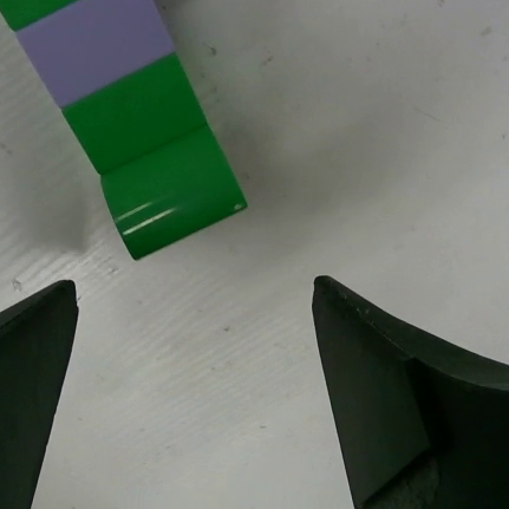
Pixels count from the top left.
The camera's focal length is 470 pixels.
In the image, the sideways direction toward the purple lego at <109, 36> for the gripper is left.
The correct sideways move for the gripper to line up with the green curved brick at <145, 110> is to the left.
